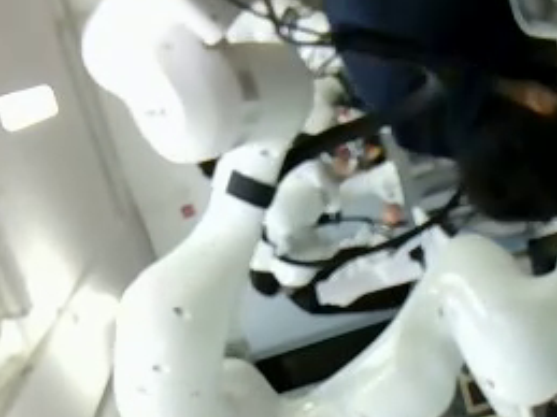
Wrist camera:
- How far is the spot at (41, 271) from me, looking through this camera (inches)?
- From the viewpoint of this photo, the spot at (41, 271) is 156.9 in away.
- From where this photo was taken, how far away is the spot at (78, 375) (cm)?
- Along the camera's viewing axis, the spot at (78, 375) is 394.3 cm out.
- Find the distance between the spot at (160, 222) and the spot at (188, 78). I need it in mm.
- distance from the spot at (160, 222) to the spot at (188, 78) is roughly 5637 mm
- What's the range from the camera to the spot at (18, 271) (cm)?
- The range from the camera to the spot at (18, 271) is 371.1 cm.
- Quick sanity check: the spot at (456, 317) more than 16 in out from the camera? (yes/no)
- Yes.
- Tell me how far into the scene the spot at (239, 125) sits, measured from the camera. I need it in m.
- The distance from the camera to the spot at (239, 125) is 0.687 m.
